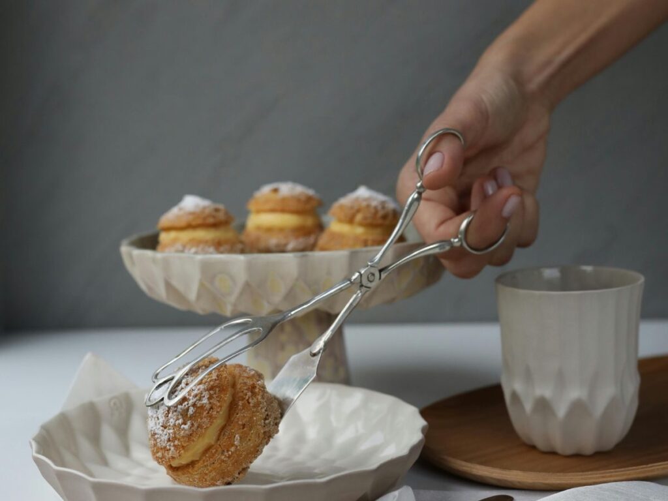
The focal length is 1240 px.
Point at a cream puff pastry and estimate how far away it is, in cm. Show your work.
Position in the image: (214, 426)
Edge pixels: (164, 467), (263, 385)
Span in the image = √((263 − 164)² + (467 − 385)²) = 129 px
Actual span ≈ 6.2 cm
Distance = focal length × actual span ÷ span in the image = 1240 × 6.2 ÷ 129 = 59.6 cm
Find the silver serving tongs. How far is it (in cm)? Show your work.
Position in the image: (312, 353)
Edge pixels: (147, 404), (473, 214)
Span in the image = √((473 − 147)² + (404 − 214)²) = 377 px
Actual span ≈ 19.5 cm
Distance = focal length × actual span ÷ span in the image = 1240 × 19.5 ÷ 377 = 64.1 cm
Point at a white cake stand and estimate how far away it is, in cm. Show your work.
Position in the image: (273, 292)
Edge pixels: (136, 281), (436, 281)
Span in the image = 436 − 136 = 300 px
Actual span ≈ 18.0 cm
Distance = focal length × actual span ÷ span in the image = 1240 × 18.0 ÷ 300 = 74.4 cm
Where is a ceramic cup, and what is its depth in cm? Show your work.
Position in the image: (569, 355)
Edge pixels: (567, 266), (574, 453)
Span in the image = √((574 − 567)² + (453 − 266)²) = 187 px
Actual span ≈ 10.1 cm
Distance = focal length × actual span ÷ span in the image = 1240 × 10.1 ÷ 187 = 67.0 cm
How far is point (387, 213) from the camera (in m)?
0.81
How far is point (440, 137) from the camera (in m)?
0.72
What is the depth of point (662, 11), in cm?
85.5
